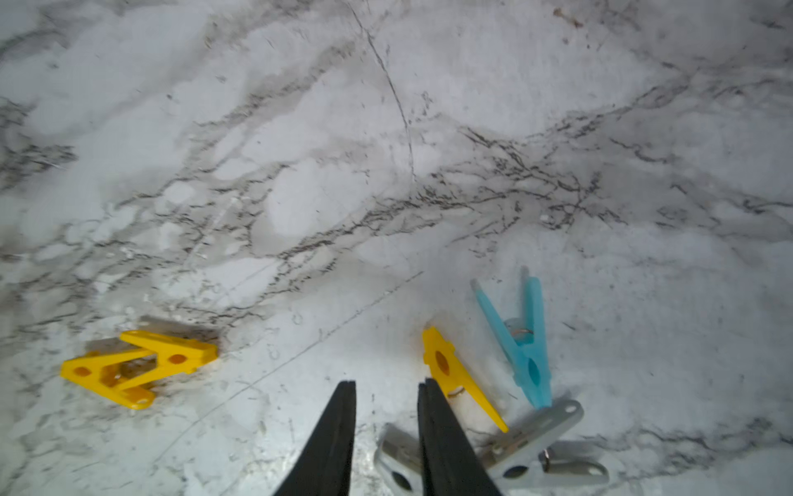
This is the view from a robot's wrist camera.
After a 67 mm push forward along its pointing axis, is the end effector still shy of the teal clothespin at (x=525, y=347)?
No.
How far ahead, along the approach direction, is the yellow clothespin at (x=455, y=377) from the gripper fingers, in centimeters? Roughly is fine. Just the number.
3
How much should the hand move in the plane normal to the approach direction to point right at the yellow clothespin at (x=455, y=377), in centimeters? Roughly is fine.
right by 3 / down by 3
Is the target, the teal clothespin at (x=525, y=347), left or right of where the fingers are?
right
